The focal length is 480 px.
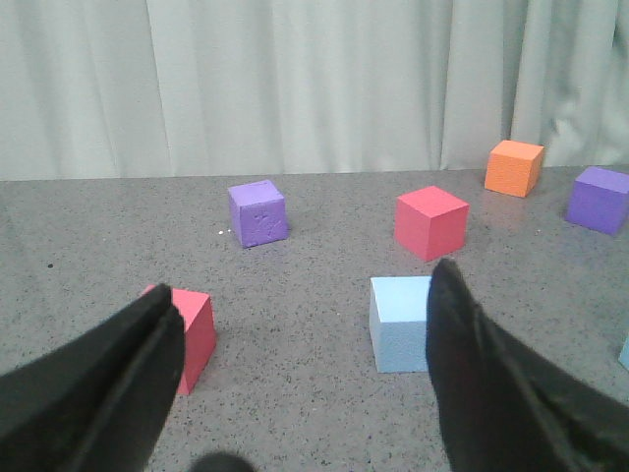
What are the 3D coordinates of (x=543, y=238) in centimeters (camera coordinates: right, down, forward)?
(28.7, 3.0, 61.1)

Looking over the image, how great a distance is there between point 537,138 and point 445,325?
76.2cm

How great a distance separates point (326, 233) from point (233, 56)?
30.1 cm

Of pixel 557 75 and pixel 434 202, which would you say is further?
pixel 557 75

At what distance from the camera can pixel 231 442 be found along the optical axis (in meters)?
0.368

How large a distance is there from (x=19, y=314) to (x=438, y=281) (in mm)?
525

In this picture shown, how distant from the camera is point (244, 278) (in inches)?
21.57

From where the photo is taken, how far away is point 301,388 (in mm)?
411

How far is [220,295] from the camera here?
52.2 cm

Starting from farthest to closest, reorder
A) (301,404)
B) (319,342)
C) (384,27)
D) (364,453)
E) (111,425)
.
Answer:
(384,27), (319,342), (301,404), (364,453), (111,425)

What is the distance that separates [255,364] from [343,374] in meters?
0.080

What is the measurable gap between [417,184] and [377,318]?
38.4cm

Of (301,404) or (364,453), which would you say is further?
(301,404)

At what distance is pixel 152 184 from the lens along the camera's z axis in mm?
769

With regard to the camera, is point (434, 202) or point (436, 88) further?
point (436, 88)

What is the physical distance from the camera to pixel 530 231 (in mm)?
625

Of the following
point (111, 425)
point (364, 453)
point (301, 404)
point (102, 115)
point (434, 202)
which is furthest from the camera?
point (102, 115)

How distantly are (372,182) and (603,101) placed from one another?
1.246ft

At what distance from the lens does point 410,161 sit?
79.2 cm

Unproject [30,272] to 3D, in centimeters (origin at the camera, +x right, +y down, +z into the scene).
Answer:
(-33.0, 6.8, 56.5)

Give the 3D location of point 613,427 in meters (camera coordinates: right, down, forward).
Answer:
(0.039, 0.028, 0.064)

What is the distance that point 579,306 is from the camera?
498mm

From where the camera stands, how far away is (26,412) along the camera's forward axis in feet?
0.209
